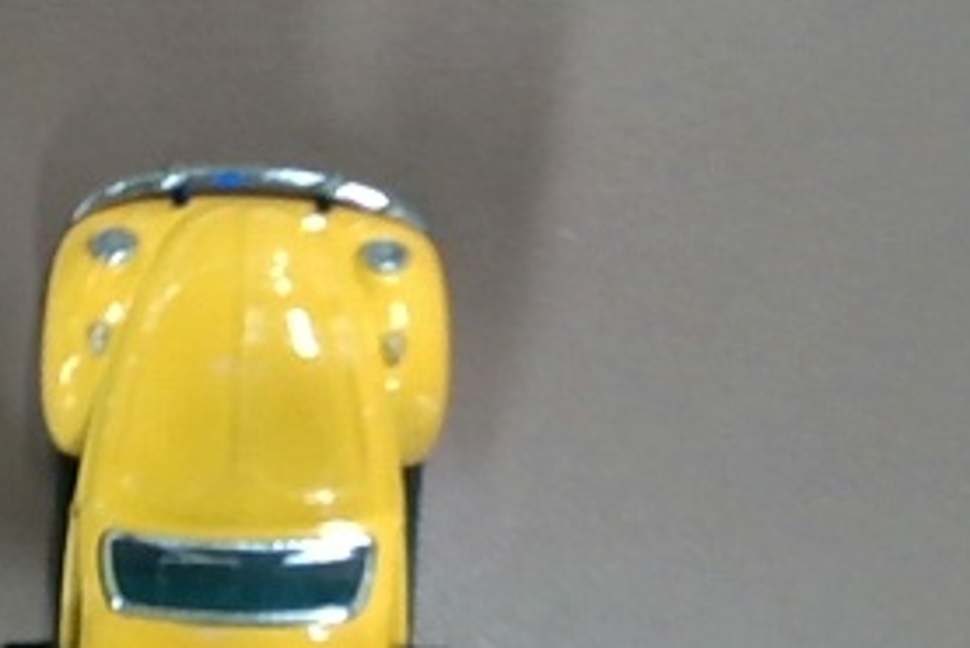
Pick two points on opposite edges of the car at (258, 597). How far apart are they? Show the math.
Physical size ≈ 3.7 cm
Edges: (61, 597), (407, 597)
Apparent size = 407 - 61 = 346 px
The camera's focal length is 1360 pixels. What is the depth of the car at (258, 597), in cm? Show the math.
Depth = focal length * physical size / apparent size = 1360 * 3.7 / 346 = 14.5 cm
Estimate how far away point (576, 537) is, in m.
0.175
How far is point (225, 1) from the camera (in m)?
0.160
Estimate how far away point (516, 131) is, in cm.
16.5
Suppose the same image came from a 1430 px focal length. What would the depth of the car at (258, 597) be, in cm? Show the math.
Depth = focal length * physical size / apparent size = 1430 * 3.7 / 346 = 15.3 cm
